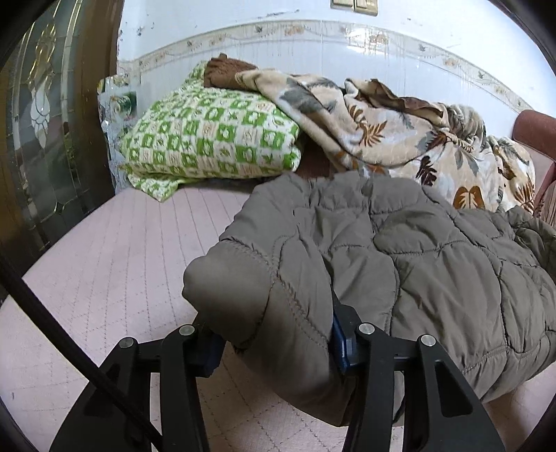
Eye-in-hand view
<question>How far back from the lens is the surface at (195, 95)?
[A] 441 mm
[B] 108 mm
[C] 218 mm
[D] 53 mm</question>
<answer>[A]</answer>
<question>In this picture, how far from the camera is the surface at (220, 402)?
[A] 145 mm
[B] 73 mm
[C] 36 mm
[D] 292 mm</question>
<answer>[A]</answer>
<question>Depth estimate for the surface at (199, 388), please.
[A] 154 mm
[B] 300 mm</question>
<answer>[A]</answer>
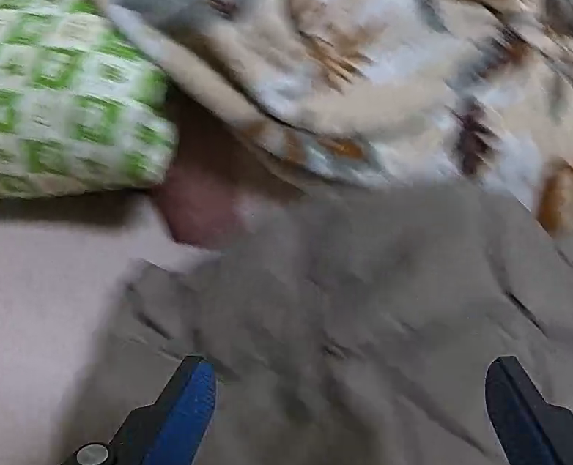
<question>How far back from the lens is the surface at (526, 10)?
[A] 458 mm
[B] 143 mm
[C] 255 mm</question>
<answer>[A]</answer>
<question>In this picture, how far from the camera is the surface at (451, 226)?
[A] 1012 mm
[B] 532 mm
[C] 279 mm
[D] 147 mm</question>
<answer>[C]</answer>
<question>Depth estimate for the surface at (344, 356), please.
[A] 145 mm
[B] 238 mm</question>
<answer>[B]</answer>
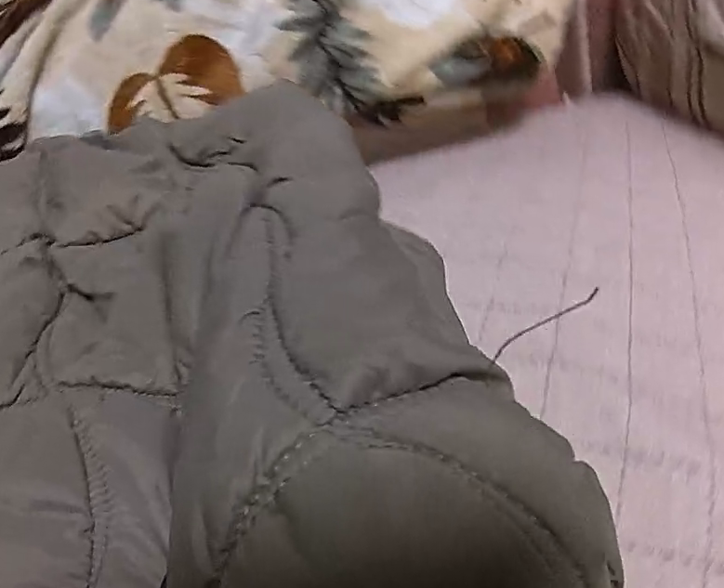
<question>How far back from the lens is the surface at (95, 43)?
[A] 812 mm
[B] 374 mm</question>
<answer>[B]</answer>
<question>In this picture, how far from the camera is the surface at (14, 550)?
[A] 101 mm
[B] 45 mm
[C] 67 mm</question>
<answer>[A]</answer>
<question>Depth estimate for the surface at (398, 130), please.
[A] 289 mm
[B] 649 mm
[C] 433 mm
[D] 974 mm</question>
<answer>[C]</answer>
